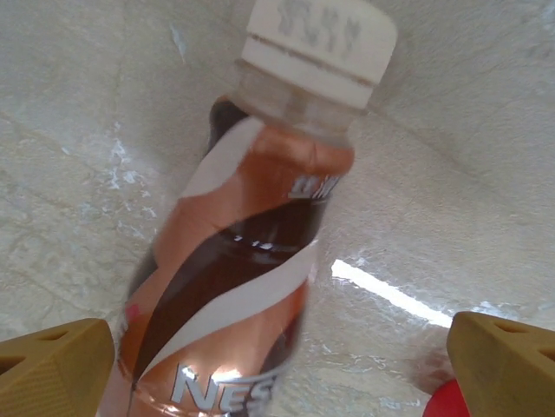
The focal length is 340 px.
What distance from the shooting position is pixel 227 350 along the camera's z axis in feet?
0.278

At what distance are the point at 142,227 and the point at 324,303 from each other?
0.265 ft

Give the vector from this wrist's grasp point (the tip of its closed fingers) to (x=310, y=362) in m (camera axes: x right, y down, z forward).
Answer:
(0.016, 0.037, 0.060)

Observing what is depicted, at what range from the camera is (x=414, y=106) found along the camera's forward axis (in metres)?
0.103

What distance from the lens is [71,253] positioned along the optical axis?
5.87 inches

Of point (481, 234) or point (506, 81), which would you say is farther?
point (481, 234)

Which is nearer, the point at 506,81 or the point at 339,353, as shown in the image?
the point at 506,81

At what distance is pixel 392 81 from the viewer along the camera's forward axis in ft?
0.331

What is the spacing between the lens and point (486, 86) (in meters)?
0.098

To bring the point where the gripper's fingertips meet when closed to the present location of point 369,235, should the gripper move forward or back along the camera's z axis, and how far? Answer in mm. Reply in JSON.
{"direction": "forward", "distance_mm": 29}

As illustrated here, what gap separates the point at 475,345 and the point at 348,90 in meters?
0.076

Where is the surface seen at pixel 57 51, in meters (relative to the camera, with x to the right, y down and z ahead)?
(-0.073, -0.052, 0.113)

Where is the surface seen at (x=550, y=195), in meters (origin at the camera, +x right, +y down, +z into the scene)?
(0.089, -0.004, 0.107)

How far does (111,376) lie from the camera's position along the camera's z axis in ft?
0.305

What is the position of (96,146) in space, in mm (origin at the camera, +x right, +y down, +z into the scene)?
(-66, -22, 125)

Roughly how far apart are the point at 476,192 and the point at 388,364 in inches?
3.31

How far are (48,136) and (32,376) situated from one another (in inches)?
3.63

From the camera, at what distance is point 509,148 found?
0.104 meters

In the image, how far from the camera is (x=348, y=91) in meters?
0.102

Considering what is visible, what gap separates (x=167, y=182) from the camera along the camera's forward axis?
12.7 cm

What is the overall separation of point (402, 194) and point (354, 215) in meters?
0.018

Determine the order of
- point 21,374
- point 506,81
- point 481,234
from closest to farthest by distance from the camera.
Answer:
point 21,374
point 506,81
point 481,234

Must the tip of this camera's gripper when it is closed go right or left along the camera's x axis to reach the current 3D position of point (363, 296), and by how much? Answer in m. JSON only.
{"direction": "right", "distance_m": 0.035}

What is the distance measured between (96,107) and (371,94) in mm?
94

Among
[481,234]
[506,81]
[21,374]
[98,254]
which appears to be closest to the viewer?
[21,374]

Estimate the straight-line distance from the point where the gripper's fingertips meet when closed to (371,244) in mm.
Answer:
51

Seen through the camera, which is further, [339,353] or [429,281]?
[339,353]
